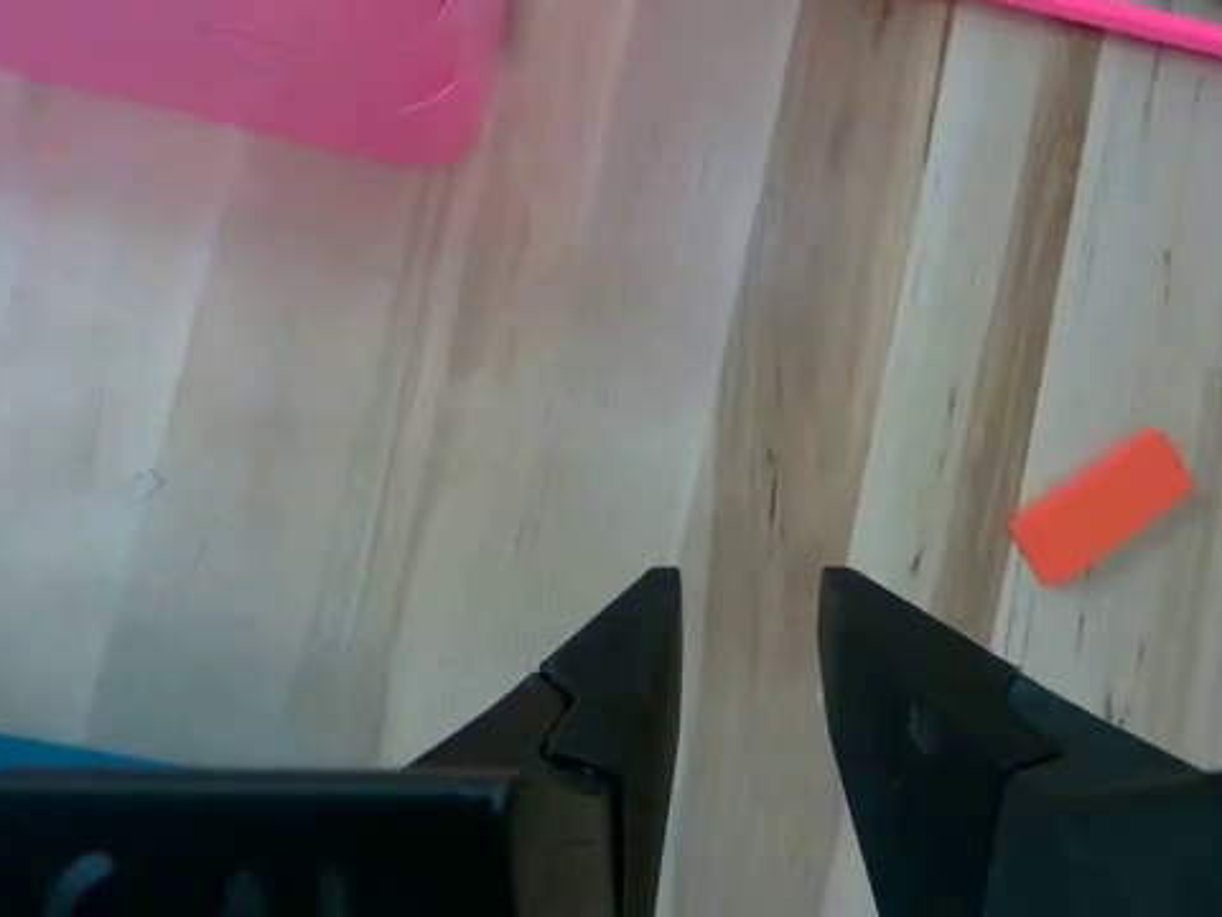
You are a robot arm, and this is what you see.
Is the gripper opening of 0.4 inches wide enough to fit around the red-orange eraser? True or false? False.
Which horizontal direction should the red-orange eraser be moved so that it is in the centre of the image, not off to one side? Left.
